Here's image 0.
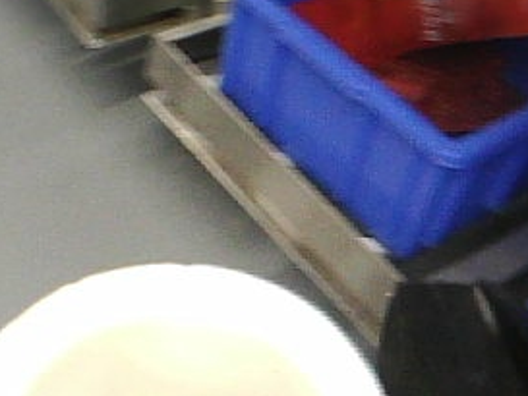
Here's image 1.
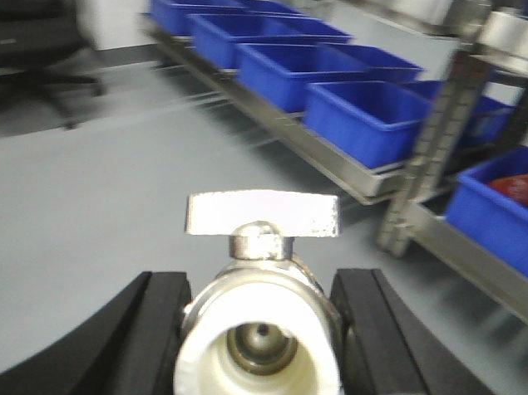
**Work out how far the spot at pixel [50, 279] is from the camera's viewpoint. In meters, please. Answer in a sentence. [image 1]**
Measured from the camera, the spot at pixel [50, 279] is 1.24 meters away.

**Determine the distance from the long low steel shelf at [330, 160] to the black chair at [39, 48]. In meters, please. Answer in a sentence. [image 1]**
The distance of the long low steel shelf at [330, 160] from the black chair at [39, 48] is about 1.38 meters.

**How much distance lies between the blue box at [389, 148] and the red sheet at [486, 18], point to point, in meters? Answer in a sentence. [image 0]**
The distance separating the blue box at [389, 148] and the red sheet at [486, 18] is roughly 0.36 meters.

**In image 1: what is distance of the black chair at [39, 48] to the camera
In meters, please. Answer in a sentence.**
The distance from the camera to the black chair at [39, 48] is 1.78 meters.

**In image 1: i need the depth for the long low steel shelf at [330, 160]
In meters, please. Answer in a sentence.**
The long low steel shelf at [330, 160] is at a depth of 1.47 meters.

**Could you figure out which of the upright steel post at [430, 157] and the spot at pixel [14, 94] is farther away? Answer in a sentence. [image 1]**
Between the upright steel post at [430, 157] and the spot at pixel [14, 94], the more distant from the lens is the spot at pixel [14, 94].

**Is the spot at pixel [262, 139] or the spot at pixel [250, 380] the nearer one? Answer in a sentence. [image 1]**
Of the spot at pixel [262, 139] and the spot at pixel [250, 380], the camera is closer to the spot at pixel [250, 380].

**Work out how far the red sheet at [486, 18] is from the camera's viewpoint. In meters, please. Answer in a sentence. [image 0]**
The camera sees the red sheet at [486, 18] at a depth of 1.26 meters.

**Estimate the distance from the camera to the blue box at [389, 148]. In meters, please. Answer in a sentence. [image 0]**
Looking through the camera, the blue box at [389, 148] is about 0.98 meters away.

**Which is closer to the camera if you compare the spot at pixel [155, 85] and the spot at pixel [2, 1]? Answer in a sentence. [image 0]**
Between the spot at pixel [155, 85] and the spot at pixel [2, 1], the one more in the foreground is the spot at pixel [155, 85].

